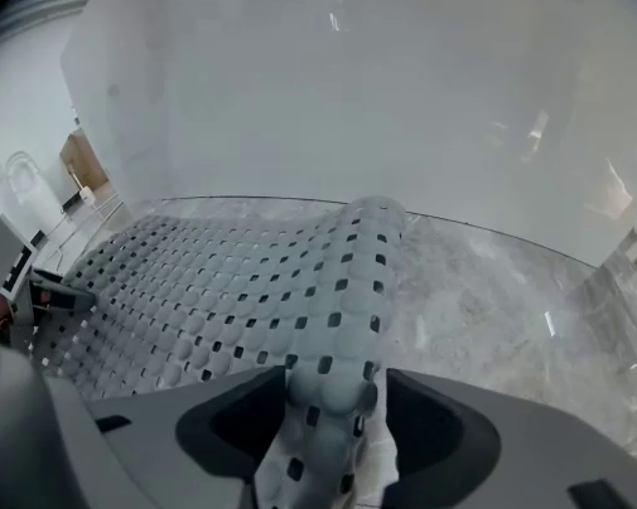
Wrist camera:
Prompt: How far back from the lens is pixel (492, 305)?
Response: 14.8 centimeters.

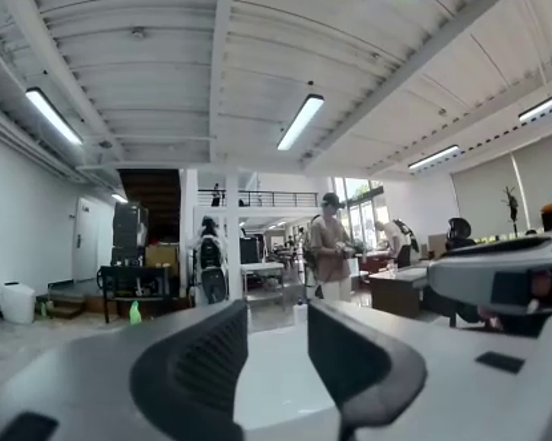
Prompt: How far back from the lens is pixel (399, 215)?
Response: 543.2 centimeters.

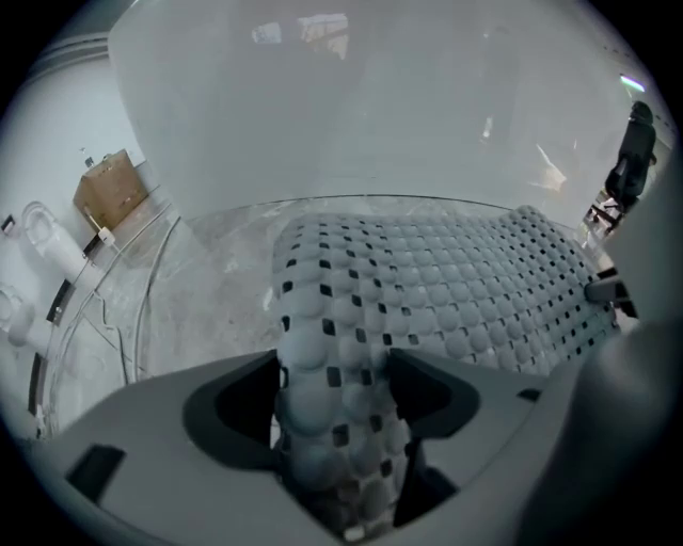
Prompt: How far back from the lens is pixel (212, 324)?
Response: 17.0 centimeters.

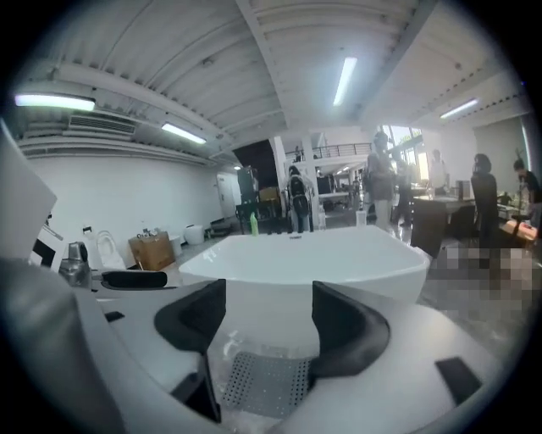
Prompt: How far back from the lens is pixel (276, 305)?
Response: 53.8 centimeters.

